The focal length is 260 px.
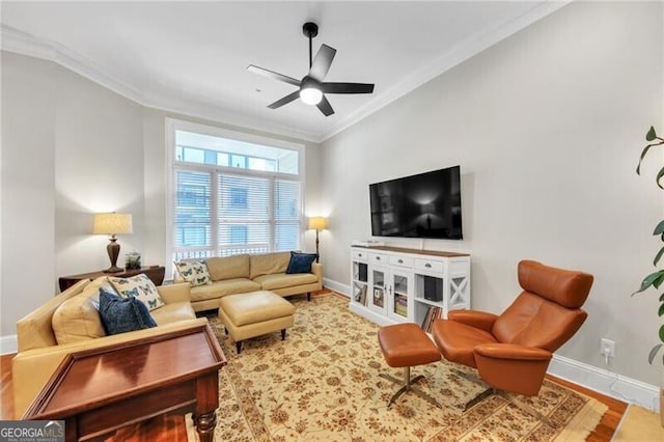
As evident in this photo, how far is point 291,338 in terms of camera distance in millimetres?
3014

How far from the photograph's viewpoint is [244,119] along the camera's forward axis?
4793 millimetres

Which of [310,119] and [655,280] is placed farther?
[310,119]

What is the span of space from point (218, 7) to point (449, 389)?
3.89 m

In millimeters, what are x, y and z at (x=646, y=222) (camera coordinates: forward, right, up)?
(1856, 2258, -11)

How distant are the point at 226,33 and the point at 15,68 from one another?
2301 millimetres

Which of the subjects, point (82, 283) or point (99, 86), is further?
point (99, 86)

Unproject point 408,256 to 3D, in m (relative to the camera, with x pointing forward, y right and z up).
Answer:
(3.08, 0.91, -0.43)

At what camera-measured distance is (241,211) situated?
16.1ft

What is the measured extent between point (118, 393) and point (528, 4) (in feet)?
12.8

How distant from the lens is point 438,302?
2.84 meters

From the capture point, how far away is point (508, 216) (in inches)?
102

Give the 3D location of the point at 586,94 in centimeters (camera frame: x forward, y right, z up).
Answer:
(212, 208, 103)

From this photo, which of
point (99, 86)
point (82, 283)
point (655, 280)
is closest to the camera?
point (655, 280)

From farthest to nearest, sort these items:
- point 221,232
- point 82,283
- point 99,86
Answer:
point 221,232
point 99,86
point 82,283

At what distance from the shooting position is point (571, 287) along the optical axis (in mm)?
1770

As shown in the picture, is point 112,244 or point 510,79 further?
point 112,244

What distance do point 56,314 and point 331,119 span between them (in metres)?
4.52

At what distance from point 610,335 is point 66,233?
5464 millimetres

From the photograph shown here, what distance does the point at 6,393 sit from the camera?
2059 millimetres

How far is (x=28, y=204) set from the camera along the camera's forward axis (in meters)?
2.79

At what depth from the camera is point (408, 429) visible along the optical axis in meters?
1.70

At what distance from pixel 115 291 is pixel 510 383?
318 centimetres
